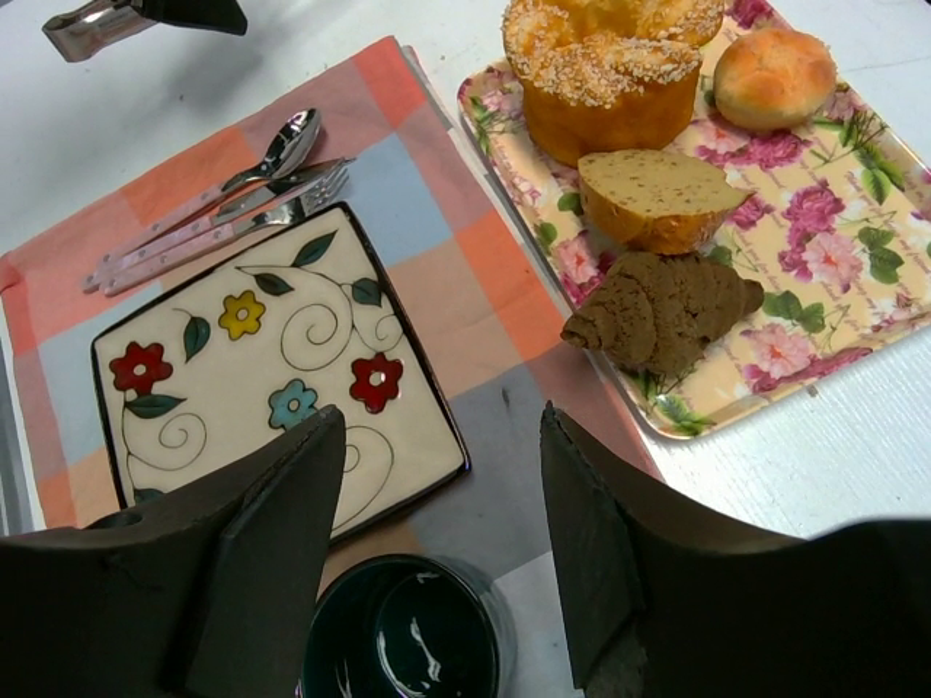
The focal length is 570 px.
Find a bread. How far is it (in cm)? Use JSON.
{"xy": [777, 73], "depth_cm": 33.2}
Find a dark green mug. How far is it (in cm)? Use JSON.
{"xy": [409, 626], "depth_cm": 30.1}
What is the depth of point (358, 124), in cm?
42.8
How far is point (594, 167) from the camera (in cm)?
33.6
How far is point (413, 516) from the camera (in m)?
0.329
